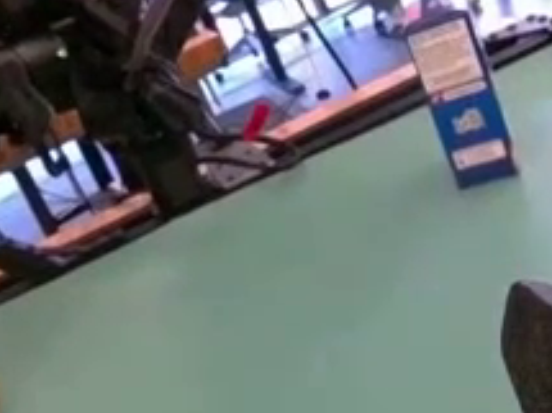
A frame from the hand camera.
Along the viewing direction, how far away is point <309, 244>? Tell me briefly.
I'd estimate 24.5 in.
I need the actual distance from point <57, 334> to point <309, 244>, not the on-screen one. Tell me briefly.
About 8.3 in apart.
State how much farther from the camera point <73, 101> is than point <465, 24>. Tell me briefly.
Point <73, 101> is farther by 4.0 in.
